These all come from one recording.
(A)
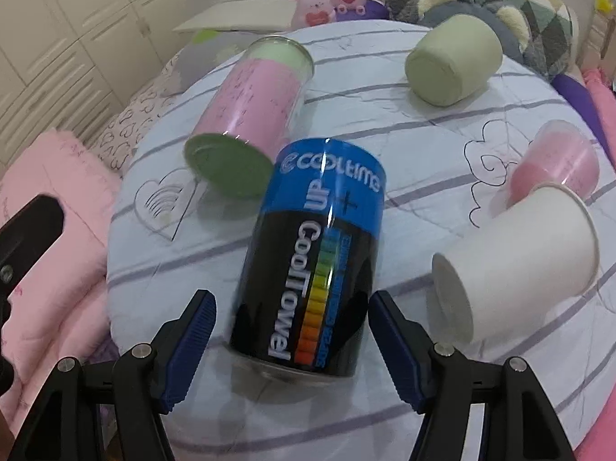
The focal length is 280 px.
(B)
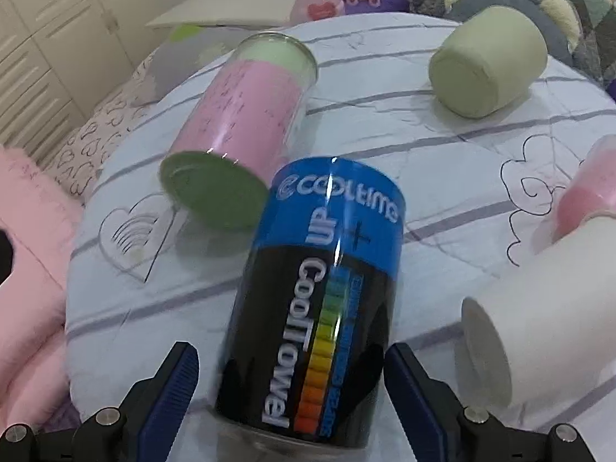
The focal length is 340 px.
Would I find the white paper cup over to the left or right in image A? Right
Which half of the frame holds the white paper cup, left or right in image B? Right
